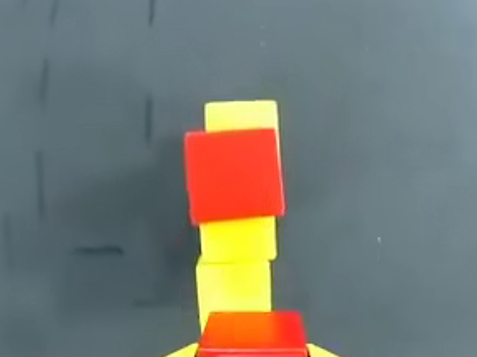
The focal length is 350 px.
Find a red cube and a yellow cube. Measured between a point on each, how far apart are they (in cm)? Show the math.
Red cube: at (251, 351), depth ~ 9.5 cm
Yellow cube: at (236, 284), depth ~ 14.3 cm
Offset across the image ~ 1.2 cm
Depth offset = 14.3 - 9.5 = 4.8 cm
Straight-line distance = sqrt(offset across the image**2 + depth offset**2) = sqrt(1.2**2 + 4.8**2) = 4.9 cm
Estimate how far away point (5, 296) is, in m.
0.215
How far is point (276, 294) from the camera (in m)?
0.234
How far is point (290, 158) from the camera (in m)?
0.233
